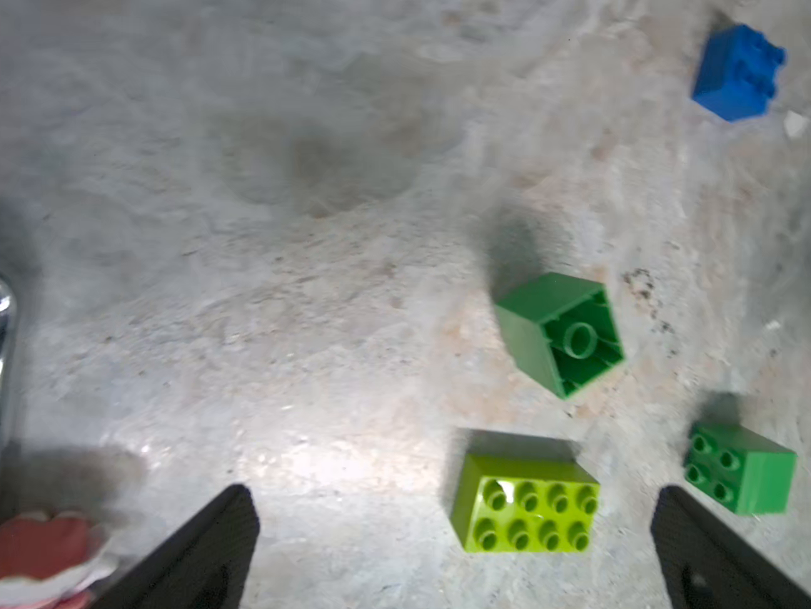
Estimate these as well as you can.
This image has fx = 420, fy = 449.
Prompt: one word, left or right: which side of the green brick at (526, 506) is the blue brick at (734, 83) on in the picture?
Response: Right

Prompt: Relative to where the green brick at (526, 506) is in the frame, is the blue brick at (734, 83) up or down?
Response: Up

